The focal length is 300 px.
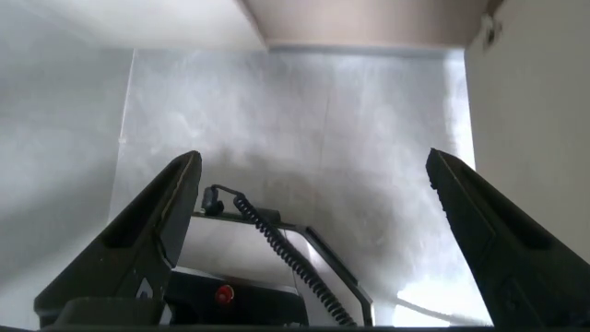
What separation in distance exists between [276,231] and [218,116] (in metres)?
0.396

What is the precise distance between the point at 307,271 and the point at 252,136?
37.9cm

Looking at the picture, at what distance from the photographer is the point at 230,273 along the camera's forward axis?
471 mm

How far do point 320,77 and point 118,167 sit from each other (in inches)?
22.14

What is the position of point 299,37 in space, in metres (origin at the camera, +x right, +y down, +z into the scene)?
(0.009, -0.226, 0.537)

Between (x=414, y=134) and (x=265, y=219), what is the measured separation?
0.376 metres

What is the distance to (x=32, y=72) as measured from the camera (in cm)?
56.8

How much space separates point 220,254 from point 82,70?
0.529 metres

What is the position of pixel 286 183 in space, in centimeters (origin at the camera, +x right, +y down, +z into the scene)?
(-1.8, 4.3, 69.2)

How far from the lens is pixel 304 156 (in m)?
0.686

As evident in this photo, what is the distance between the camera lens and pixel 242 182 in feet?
2.348

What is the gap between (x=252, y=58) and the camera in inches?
28.42

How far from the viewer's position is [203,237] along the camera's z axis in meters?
0.485

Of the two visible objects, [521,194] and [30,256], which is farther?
[30,256]

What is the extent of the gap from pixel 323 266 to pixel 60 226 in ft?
1.967

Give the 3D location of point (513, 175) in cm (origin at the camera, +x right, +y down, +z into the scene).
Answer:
(30.3, 1.6, 41.5)

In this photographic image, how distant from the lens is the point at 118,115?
2.528 ft

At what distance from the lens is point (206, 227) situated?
1.585 ft

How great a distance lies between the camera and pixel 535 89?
0.370 m

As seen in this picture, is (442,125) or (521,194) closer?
(521,194)
